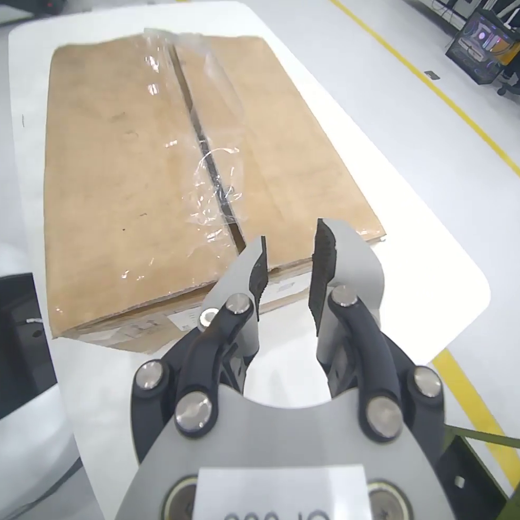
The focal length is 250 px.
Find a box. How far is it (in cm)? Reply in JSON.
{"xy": [141, 232], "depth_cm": 18.0}
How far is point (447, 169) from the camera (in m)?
1.49
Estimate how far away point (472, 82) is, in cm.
207.7
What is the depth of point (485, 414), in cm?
91.9
